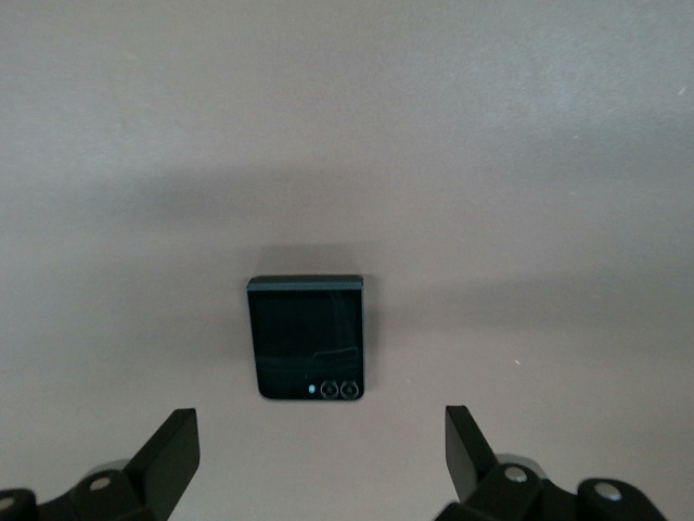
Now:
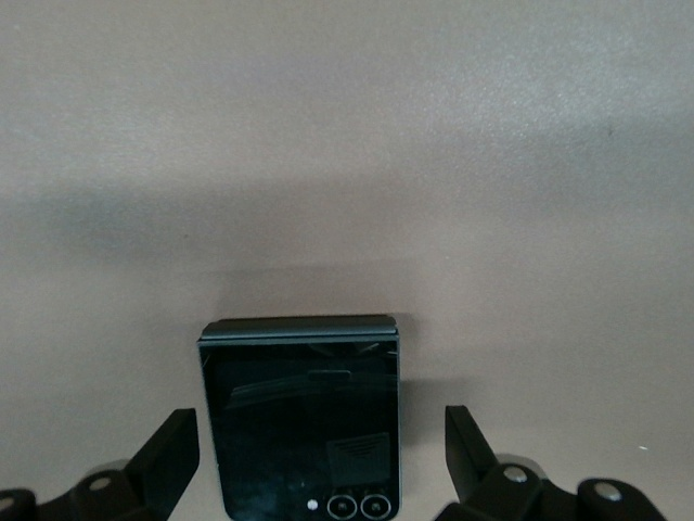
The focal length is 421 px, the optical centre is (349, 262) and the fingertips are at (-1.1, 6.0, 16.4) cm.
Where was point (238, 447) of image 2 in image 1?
[268, 351]
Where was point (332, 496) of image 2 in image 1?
[323, 383]
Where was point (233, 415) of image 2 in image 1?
[266, 331]
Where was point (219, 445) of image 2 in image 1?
[257, 350]
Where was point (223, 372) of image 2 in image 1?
[261, 306]
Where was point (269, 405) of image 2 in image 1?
[287, 326]
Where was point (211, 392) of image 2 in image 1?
[253, 318]
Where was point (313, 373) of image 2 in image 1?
[314, 308]
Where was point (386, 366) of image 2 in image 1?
[355, 304]
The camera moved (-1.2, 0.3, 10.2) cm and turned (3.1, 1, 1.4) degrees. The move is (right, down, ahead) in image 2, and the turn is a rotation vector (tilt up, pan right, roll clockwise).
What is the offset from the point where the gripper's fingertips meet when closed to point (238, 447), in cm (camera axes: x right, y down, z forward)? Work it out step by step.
Same point in image 1: (268, 351)
Lens distortion: small
With the camera's turn undone = (268, 351) rotated by (-3.1, -1, -1.4) degrees = (262, 378)
Parallax in y = 378 − 447 = -69 px
Pixels from centre = 378 − 262 = 116 px
Depth = (focal length × move down − pixels from centre × move ahead) ÷ parallax = (421 × 0.3 − 116 × 10.2) ÷ (-69) = (126.3 − 1183.2) ÷ (-69) = -1056.9 ÷ (-69) = 15.3 cm
Right of the camera ≈ -4.1 cm
Down from the camera ≈ 6.8 cm
From the fingertips = (right, down, depth) − fingertips = (-4.1, 6.8, 15.3) − (-1.1, 6.0, 16.4) = (-3.0, 0.8, -1.1) cm
Between the fingers? maybe
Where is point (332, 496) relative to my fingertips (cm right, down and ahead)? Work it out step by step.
Same point in image 1: (323, 383)
Lens distortion: small
With the camera's turn undone = (323, 383) rotated by (-3.1, -1, -1.4) degrees = (318, 409)
Parallax in y = 409 − 496 = -87 px
Pixels from centre = 409 − 262 = 147 px
Depth = (focal length × move down − pixels from centre × move ahead) ÷ parallax = (421 × 0.3 − 147 × 10.2) ÷ (-87) = (126.3 − 1499.4) ÷ (-87) = -1373.1 ÷ (-87) = 15.8 cm
Right of the camera = (x − centre x) × depth ÷ focal length = (332 − 349) × 15.8 ÷ 421 = -0.6 cm
Down from the camera = (y − centre y) × depth ÷ focal length = (496 − 262) × 15.8 ÷ 421 = 8.8 cm
From the fingertips = (right, down, depth) − fingertips = (-0.6, 8.8, 15.8) − (-1.1, 6.0, 16.4) = (0.5, 2.8, -0.6) cm
Between the fingers? no
